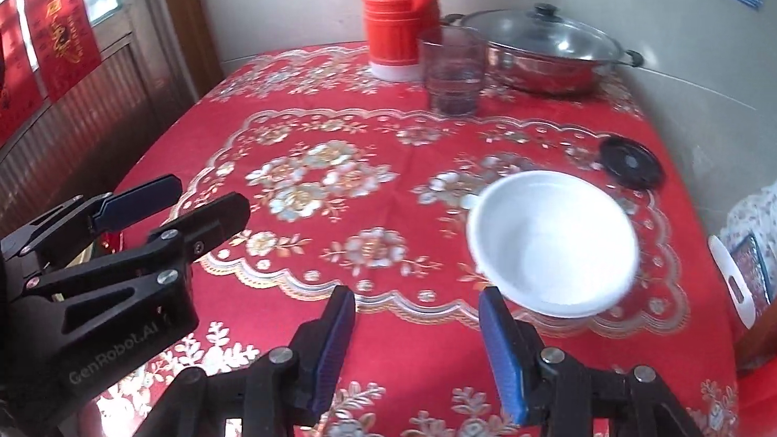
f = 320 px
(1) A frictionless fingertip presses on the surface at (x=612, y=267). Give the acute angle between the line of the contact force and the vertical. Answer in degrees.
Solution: 64°
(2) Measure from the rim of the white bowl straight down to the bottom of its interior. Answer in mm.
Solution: 44 millimeters
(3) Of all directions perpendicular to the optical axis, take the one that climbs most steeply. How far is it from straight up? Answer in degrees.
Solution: 49°
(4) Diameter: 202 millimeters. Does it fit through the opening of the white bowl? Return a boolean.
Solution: false
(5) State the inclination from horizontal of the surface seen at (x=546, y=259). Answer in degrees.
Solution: 4°
